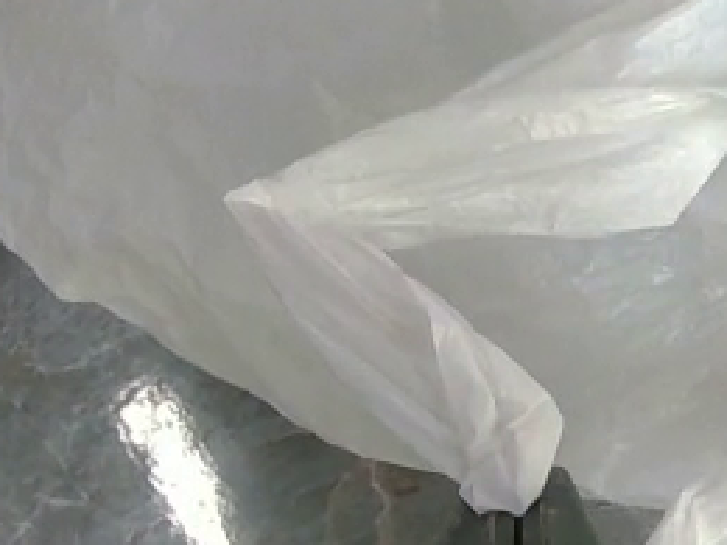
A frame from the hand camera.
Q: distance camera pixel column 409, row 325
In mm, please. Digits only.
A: 129
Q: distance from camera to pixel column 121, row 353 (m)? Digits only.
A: 0.361
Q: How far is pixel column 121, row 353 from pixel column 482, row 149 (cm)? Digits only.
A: 23.5
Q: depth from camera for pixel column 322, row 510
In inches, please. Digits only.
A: 14.3
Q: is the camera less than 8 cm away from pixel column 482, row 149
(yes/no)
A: No.
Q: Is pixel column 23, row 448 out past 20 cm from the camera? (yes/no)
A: Yes.
